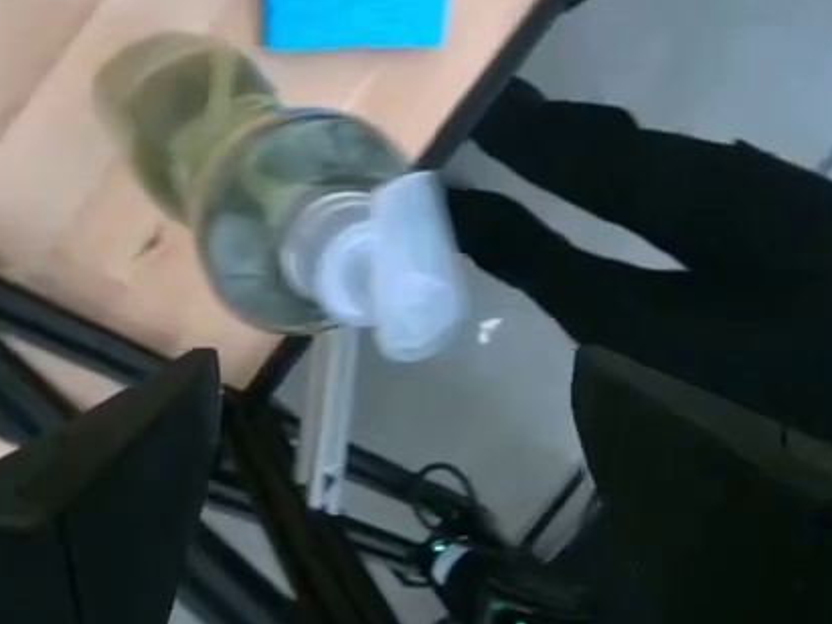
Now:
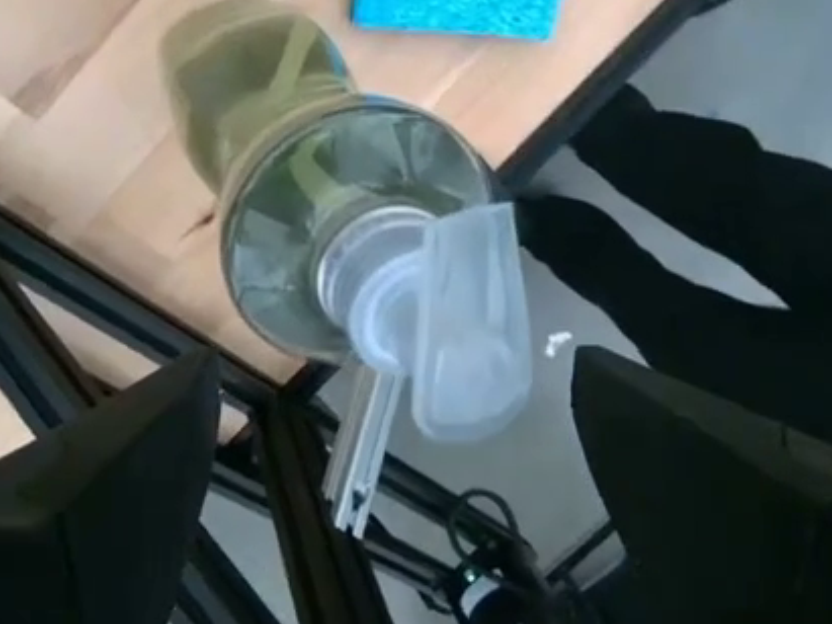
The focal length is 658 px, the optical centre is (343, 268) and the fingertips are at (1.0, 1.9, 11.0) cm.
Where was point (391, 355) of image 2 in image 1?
[355, 309]
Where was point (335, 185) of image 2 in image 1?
[287, 183]
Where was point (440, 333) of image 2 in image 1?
[390, 280]
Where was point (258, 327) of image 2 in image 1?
[239, 311]
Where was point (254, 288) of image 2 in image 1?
[232, 276]
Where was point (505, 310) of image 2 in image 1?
[436, 254]
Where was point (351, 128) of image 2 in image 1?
[290, 136]
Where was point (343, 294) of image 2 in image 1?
[309, 267]
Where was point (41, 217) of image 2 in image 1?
out of view
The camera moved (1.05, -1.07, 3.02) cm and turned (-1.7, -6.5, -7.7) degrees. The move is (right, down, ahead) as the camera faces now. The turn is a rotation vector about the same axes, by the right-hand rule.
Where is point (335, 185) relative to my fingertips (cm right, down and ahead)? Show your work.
In image 1: (287, 183)
Lens distortion: small
With the camera's turn undone = (287, 183) rotated by (1.7, 6.5, 7.7) degrees = (375, 162)
Parallax in x = 375 - 335 = 40 px
Pixels from centre = 375 - 343 = 32 px
Depth = (focal length * move right - pixels from centre * move ahead) / parallax = (658 * 1.05 - 32 * 3.02) / 40 = (690.9 - 96.64) / 40 = 594.26 / 40 = 14.9 cm
Right of the camera = (x - centre x) * depth / focal length = (335 - 343) * 14.9 / 658 = -0.2 cm
Down from the camera = (y - centre y) * depth / focal length = (185 - 268) * 14.9 / 658 = -1.9 cm
From the fingertips = (right, down, depth) - fingertips = (-0.2, -1.9, 14.9) - (1.0, 1.9, 11.0) = (-1.2, -3.8, 3.9) cm
If I closed now, would that point be between the fingertips? no
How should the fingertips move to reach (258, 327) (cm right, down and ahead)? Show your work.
In image 1: (239, 311)
Lens distortion: small
With the camera's turn undone = (239, 311) rotated by (1.7, 6.5, 7.7) degrees = (311, 282)
Parallax in x = 311 - 258 = 53 px
Pixels from centre = 311 - 343 = -32 px
Depth = (focal length * move right - pixels from centre * move ahead) / parallax = (658 * 1.05 - (-32) * 3.02) / 53 = (690.9 - (-96.64)) / 53 = 787.54 / 53 = 14.9 cm
Right of the camera = (x - centre x) * depth / focal length = (258 - 343) * 14.9 / 658 = -1.9 cm
Down from the camera = (y - centre y) * depth / focal length = (327 - 268) * 14.9 / 658 = 1.3 cm
From the fingertips = (right, down, depth) - fingertips = (-1.9, 1.3, 14.9) - (1.0, 1.9, 11.0) = (-2.9, -0.6, 3.9) cm
If I closed now, would that point be between the fingertips? no
